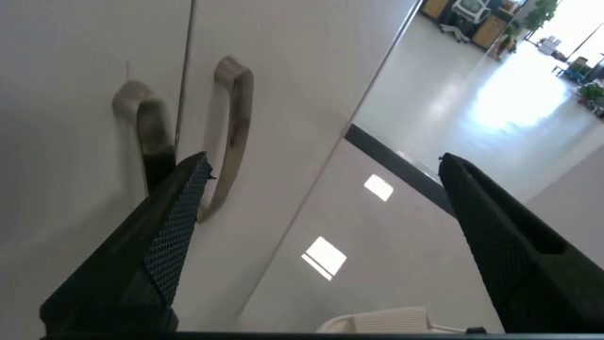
please estimate depth for the point at (x=297, y=239) -> 1.030 m
